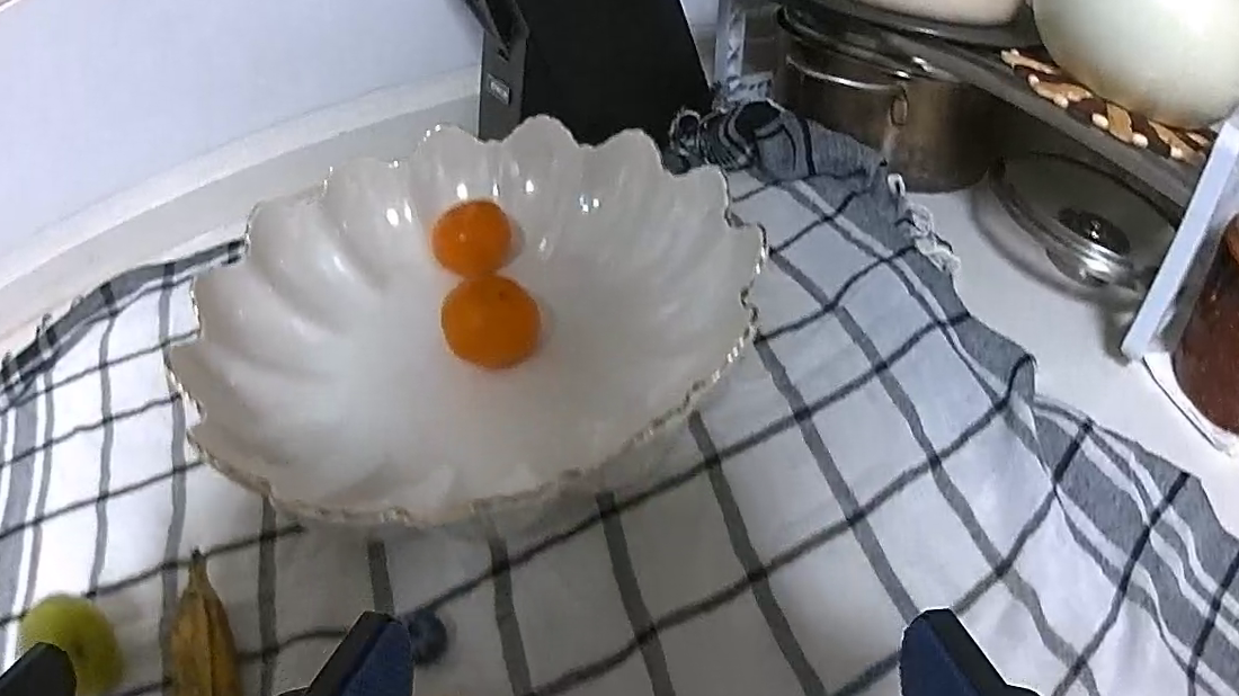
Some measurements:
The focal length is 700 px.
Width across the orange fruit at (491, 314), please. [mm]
48 millimetres
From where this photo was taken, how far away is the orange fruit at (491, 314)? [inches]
12.5 inches
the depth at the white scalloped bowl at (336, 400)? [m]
0.325 metres
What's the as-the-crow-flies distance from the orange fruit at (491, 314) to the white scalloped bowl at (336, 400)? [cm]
9.3 centimetres
